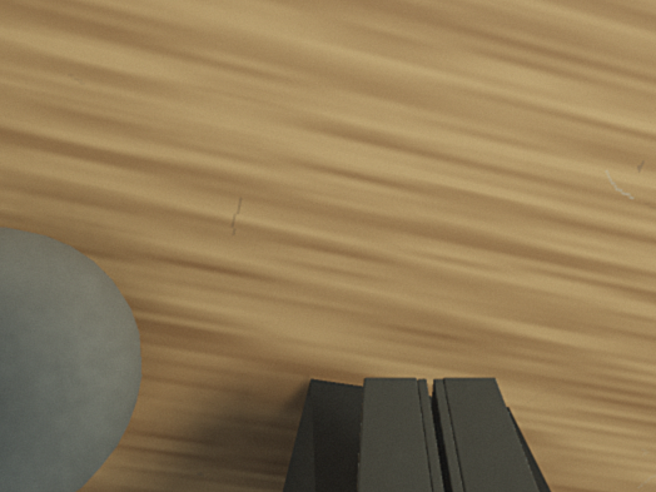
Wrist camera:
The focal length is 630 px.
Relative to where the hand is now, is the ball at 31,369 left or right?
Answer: That's left.
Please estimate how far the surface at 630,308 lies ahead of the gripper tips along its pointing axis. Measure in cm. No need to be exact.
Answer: About 4 cm.
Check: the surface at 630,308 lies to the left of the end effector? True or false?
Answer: false
